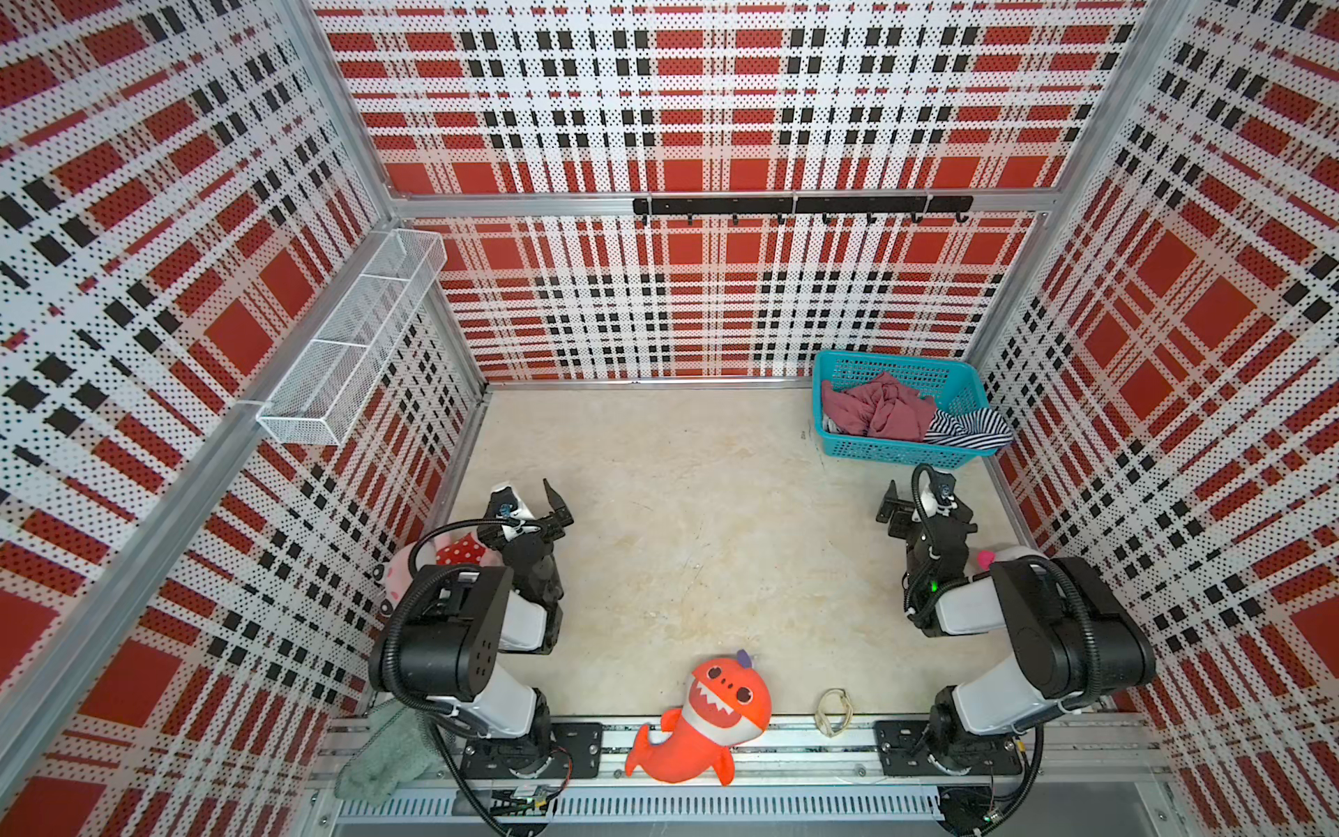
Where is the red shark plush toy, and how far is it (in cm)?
(731, 689), 72.2 cm
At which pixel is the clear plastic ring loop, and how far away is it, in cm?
(836, 690), 79.7 cm
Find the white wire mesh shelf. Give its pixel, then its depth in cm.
(319, 402), 69.8 cm
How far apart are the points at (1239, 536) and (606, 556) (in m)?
0.916
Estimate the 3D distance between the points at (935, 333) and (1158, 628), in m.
0.683
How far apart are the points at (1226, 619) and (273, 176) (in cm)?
137.5
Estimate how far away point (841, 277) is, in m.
1.075
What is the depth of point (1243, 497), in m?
0.630
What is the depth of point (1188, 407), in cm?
69.5
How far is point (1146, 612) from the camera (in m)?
0.769
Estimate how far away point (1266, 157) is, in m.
0.601
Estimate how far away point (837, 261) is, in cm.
104.1
